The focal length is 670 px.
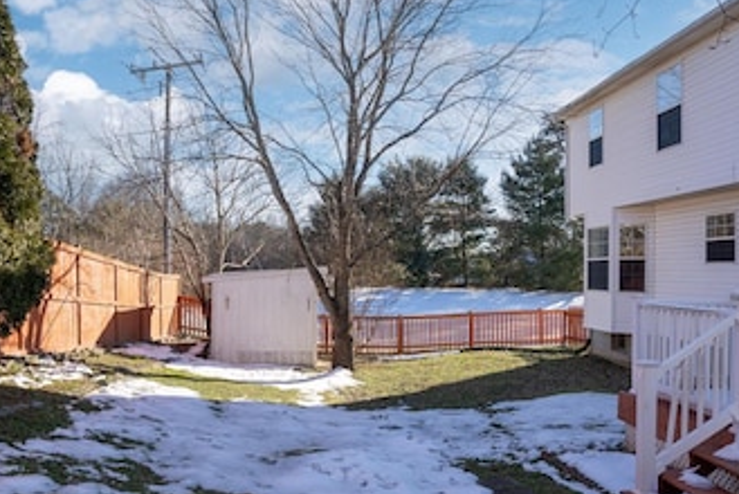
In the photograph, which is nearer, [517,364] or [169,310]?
[517,364]

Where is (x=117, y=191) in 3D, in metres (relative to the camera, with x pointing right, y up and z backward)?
(-7.57, 1.62, -19.72)

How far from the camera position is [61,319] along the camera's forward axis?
10.7m

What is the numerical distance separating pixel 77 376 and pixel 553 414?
6.30 m

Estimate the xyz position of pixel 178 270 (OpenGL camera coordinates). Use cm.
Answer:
(-760, -96, -2608)

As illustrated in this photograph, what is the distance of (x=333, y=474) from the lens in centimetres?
547

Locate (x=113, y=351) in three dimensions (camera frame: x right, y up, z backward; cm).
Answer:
(-514, -210, -1302)

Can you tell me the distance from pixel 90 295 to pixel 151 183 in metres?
4.78

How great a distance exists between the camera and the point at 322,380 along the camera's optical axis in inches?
492

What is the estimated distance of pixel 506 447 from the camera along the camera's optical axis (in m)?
6.97

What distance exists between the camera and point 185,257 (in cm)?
2038

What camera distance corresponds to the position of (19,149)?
251 inches

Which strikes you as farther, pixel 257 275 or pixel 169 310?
pixel 169 310

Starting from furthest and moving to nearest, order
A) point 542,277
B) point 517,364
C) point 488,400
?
point 542,277 → point 517,364 → point 488,400

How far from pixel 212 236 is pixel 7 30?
603 inches

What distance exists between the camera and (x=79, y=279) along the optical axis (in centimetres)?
1163

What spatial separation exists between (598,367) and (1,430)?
11520 mm

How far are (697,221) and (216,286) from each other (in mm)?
9698

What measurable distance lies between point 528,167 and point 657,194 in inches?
813

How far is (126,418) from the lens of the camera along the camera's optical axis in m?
6.94

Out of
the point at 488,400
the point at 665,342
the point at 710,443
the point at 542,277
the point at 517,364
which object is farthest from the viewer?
the point at 542,277

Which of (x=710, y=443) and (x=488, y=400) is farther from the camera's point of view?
(x=488, y=400)

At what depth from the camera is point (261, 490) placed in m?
5.01
